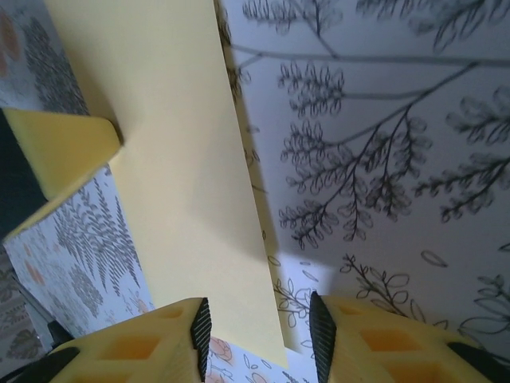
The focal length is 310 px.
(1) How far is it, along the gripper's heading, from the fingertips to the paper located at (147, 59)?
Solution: 5.4 centimeters
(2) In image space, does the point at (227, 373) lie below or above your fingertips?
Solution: below
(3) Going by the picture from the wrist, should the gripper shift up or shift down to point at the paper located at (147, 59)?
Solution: up
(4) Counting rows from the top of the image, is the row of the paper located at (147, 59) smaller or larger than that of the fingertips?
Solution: smaller
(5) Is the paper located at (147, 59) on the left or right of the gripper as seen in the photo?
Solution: left
